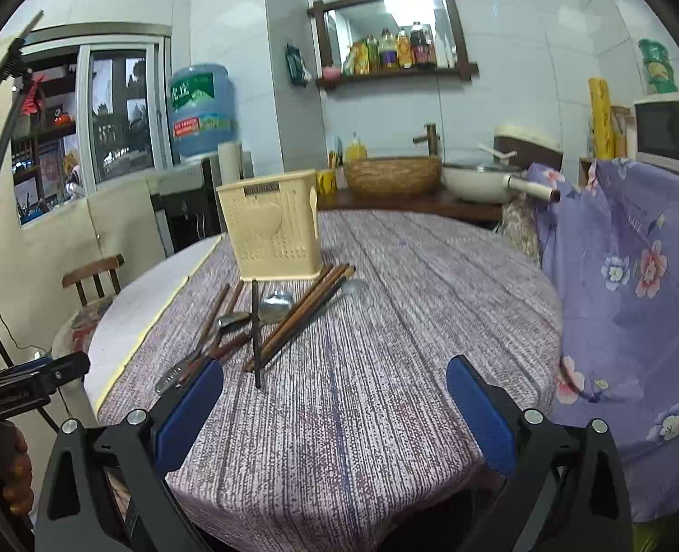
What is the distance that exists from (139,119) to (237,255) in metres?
1.109

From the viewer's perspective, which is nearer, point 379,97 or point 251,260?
point 251,260

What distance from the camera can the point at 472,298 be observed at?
319mm

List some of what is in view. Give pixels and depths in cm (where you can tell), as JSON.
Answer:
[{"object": "round table", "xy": [379, 439], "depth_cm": 16.9}, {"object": "cream perforated utensil holder", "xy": [272, 229], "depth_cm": 38.8}, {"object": "ornate handle", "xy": [189, 362]}, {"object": "black chopstick", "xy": [255, 333], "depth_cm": 28.6}]

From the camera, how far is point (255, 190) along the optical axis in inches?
14.28

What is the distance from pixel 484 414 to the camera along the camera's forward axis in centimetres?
7.7

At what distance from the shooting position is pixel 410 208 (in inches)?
33.53

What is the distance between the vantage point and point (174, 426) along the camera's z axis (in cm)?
6.6

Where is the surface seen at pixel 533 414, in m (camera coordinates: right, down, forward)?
(0.062, 0.044, 0.064)

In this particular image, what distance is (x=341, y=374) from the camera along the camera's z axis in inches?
9.24

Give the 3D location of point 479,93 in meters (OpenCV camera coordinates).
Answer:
(0.630, -0.818, 0.932)

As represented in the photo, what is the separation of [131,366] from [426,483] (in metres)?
0.321

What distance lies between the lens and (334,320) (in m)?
0.311

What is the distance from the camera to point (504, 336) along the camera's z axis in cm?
24.5

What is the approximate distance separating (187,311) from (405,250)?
37.5 centimetres

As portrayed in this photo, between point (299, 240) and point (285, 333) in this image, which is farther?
point (299, 240)

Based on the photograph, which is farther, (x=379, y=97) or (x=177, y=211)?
(x=379, y=97)

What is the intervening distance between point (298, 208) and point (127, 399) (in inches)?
12.55
